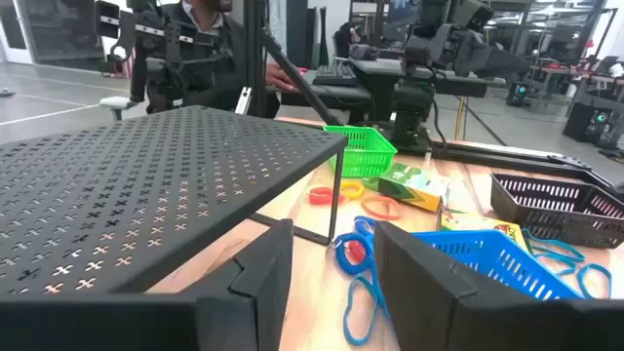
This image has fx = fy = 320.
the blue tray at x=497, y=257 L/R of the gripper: Right
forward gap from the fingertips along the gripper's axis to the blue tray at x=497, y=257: 0.181 meters
